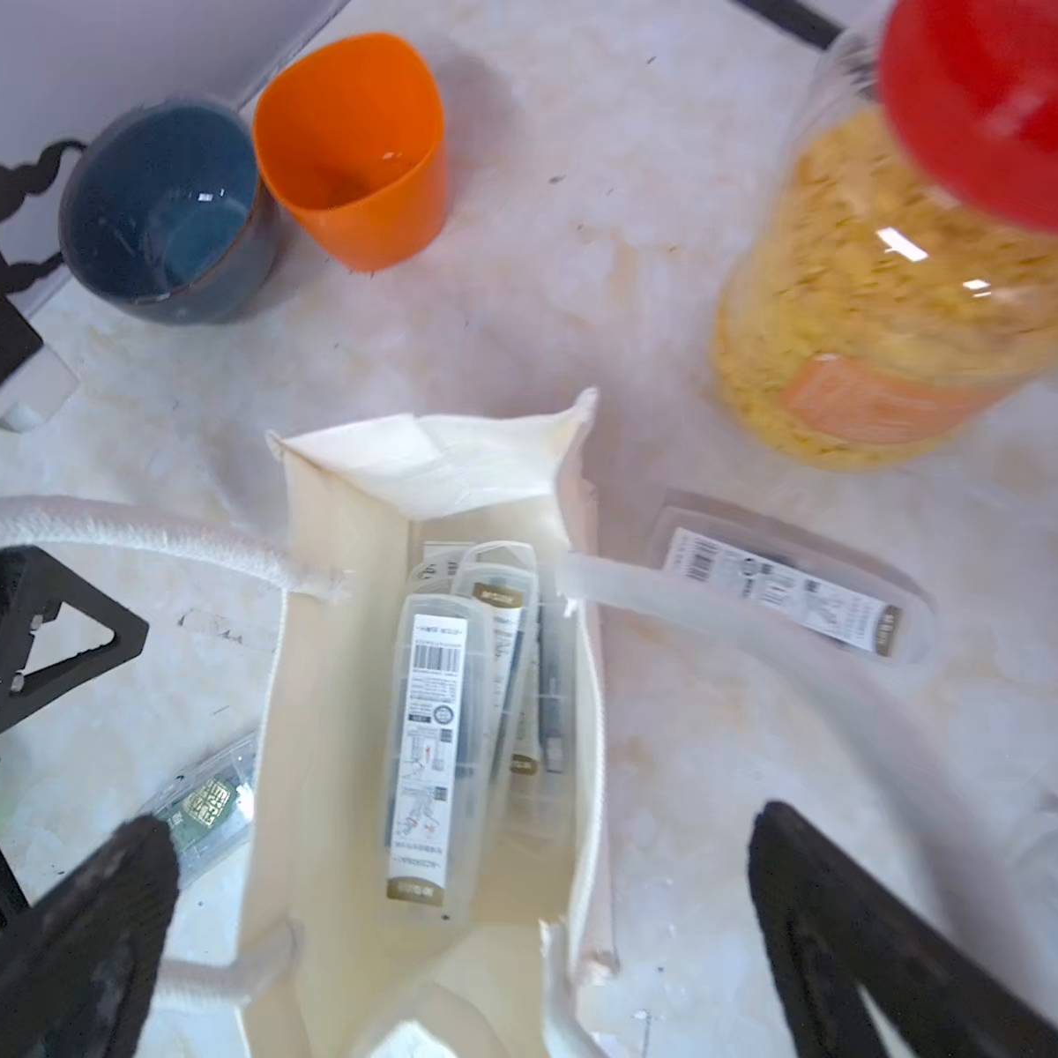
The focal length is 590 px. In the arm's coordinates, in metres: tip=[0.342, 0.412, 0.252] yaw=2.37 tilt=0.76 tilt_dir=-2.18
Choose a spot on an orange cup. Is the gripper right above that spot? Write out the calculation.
Orange cup: pixel (351, 148)
Going straight down, the gripper lands at: (536, 746)
Gap right in the image ≈ -0.115 m
Gap up in the image ≈ 0.363 m
Image right, in the arm's axes = (cos(yaw), sin(yaw)) = (cos(2.37), sin(2.37)) = (-0.717, 0.697)
Image up, in the arm's axes = (-sin(yaw), cos(yaw)) = (-0.697, -0.717)
Move = gap right × image right + gap up × image up = -0.115 × (-0.717, 0.697) + 0.363 × (-0.697, -0.717) = (-0.171, -0.340) m
Goal = tip + move = (0.342, 0.412) + (-0.171, -0.340) = (0.171, 0.072) m
Distance to move = √((-0.171)² + (-0.340)²) = 0.381 m
Lined up (within 0.02 m)? 0.381 ≥ 0.02, so no
